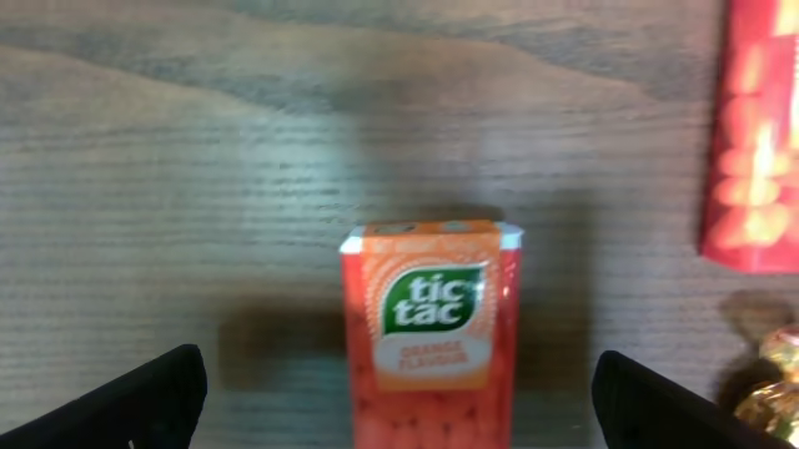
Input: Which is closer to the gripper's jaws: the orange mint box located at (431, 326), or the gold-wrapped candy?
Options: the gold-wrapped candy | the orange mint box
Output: the orange mint box
